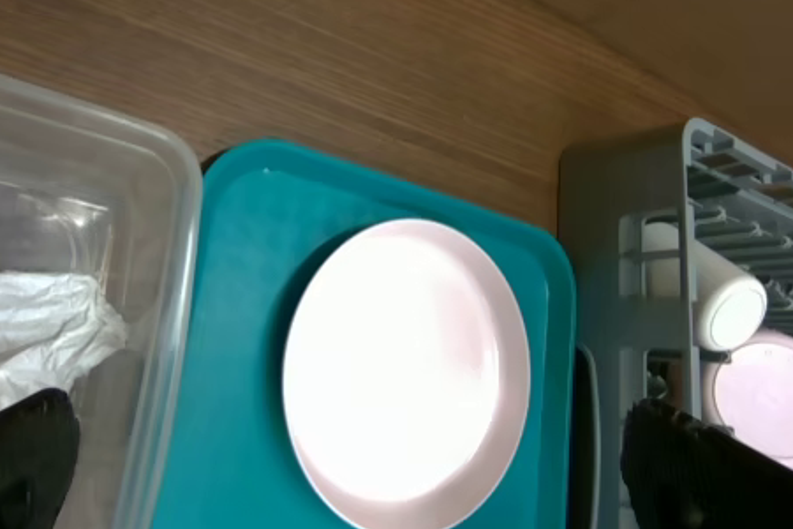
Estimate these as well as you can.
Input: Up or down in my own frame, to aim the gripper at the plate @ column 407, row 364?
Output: down
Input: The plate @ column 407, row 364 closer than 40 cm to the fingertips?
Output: yes
